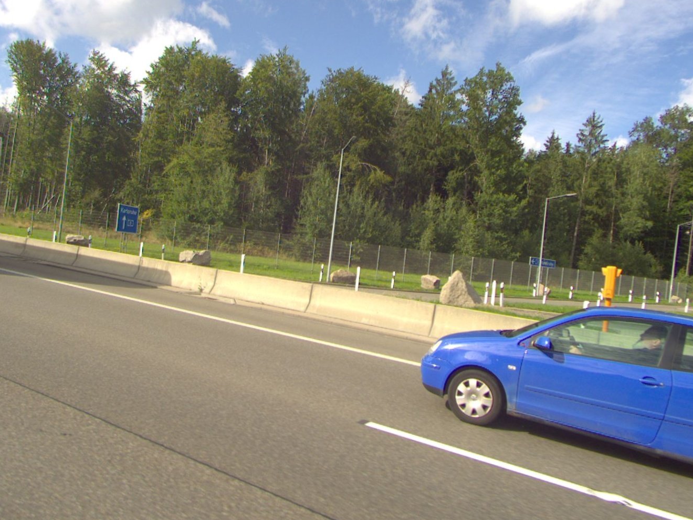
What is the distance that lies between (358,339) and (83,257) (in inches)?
518

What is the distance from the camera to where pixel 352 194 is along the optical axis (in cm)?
5403

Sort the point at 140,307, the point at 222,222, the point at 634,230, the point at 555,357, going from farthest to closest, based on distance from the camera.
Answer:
the point at 634,230 > the point at 222,222 > the point at 140,307 > the point at 555,357

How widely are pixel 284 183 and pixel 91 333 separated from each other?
55.0 meters

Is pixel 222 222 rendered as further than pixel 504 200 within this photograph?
No

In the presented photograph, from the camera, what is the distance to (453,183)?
3042 inches

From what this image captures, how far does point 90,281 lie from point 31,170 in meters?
69.6

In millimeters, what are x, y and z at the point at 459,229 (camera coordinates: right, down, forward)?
(11686, -3091, 54771)

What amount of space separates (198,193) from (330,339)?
133 feet

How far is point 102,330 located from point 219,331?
2.05 meters

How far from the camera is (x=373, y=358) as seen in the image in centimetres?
891

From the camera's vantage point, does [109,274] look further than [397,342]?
Yes

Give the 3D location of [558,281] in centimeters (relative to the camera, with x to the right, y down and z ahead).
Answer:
(2422, 242, 6127)

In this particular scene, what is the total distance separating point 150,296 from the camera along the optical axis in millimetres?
13410

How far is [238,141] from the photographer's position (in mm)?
62446

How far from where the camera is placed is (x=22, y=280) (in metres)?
13.0

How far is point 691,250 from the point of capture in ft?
267

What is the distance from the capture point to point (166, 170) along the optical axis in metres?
58.9

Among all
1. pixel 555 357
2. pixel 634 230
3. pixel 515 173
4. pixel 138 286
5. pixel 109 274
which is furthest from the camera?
pixel 634 230

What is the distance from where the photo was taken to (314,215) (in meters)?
48.7

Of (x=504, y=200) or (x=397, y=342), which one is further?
(x=504, y=200)

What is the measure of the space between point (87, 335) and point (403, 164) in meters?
66.0

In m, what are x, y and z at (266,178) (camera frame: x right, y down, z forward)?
(-8.89, -8.58, 56.54)
